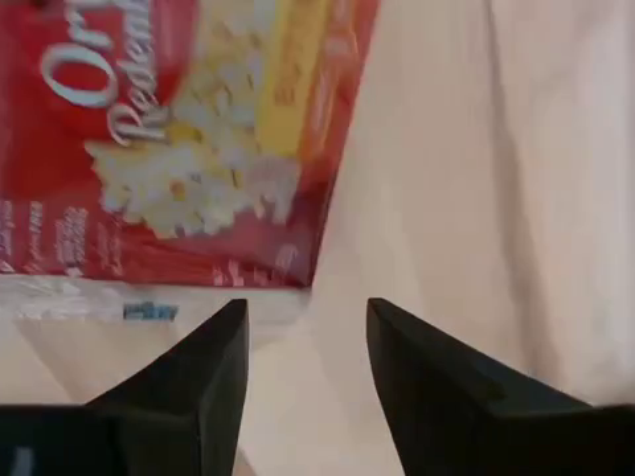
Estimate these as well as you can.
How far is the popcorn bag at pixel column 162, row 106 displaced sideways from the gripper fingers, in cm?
left by 3.9
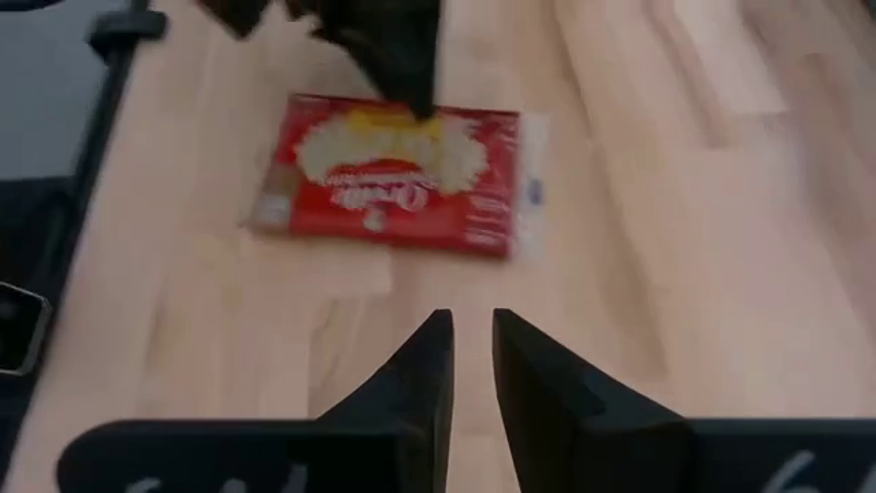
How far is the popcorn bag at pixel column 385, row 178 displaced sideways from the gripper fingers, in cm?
left by 4.2
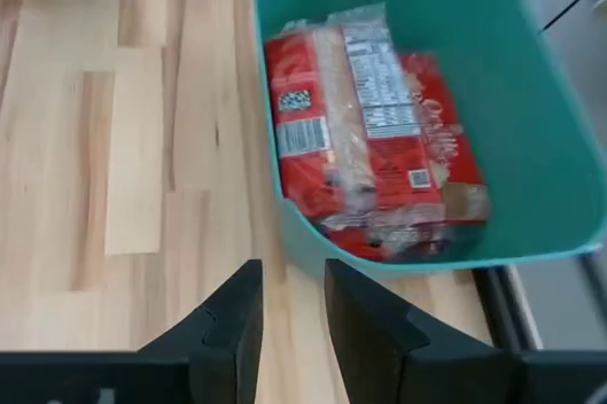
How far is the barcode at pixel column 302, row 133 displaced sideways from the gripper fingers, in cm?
right by 1.6
